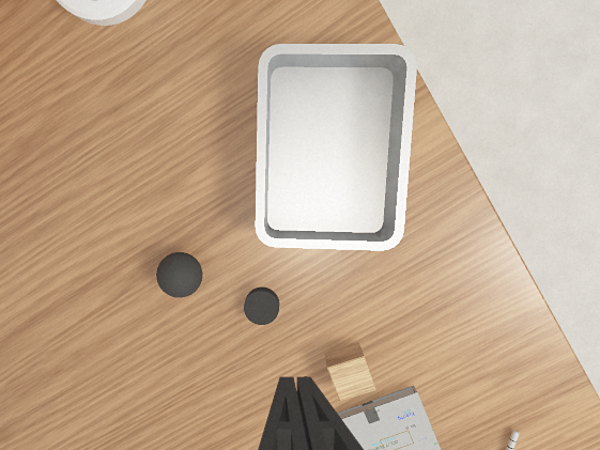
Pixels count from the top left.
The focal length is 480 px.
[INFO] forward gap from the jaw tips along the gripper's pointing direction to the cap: 0.294 meters
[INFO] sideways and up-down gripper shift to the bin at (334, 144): Right by 0.057 meters, then up by 0.076 meters
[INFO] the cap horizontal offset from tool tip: Left by 0.006 meters
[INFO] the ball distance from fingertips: 0.287 meters
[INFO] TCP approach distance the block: 0.268 meters
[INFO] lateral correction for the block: Right by 0.071 meters
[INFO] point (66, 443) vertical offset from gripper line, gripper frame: Down by 0.225 meters
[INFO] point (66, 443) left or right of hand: Left
